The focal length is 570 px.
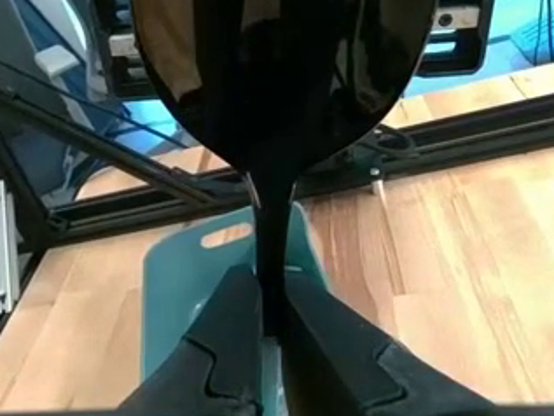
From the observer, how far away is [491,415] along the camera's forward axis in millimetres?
40

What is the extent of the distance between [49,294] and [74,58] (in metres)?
1.290

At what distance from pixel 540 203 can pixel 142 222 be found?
42.4 centimetres

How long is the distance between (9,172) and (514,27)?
2752mm

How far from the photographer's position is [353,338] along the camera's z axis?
0.076m

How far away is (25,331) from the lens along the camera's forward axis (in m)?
0.574

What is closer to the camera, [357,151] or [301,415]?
[301,415]

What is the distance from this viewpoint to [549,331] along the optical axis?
16.60 inches

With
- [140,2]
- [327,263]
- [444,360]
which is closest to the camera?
[140,2]

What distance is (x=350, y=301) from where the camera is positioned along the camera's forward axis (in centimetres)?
49.6

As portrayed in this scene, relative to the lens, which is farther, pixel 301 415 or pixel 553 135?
pixel 553 135

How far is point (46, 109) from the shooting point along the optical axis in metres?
0.596

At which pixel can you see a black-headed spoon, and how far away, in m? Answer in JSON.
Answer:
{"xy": [261, 20], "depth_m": 0.085}

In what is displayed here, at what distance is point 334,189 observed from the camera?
0.630 meters

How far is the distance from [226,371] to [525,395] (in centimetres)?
37.7

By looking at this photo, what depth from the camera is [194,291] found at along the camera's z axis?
1.693 ft

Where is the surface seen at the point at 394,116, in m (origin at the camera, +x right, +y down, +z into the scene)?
(0.146, -0.117, 0.729)

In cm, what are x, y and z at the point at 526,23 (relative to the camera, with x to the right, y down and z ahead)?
(119.3, -88.9, 279.7)
